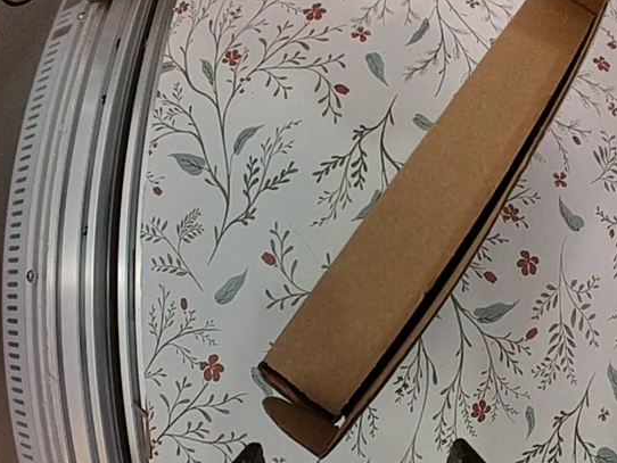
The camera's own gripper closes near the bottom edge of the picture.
Give me the range from the camera to the box at (441, 206). [cm]
=> 12.3 cm
Check whether the end effector's approach axis comes within 4 cm of the box at (441, 206).
=> No
Give me the depth of the rail at (76, 275). [cm]
=> 26.2 cm
The gripper needs to line up with the rail at (76, 275); what side-to-side move does that take, in cm?
=> 22.3 cm to the left
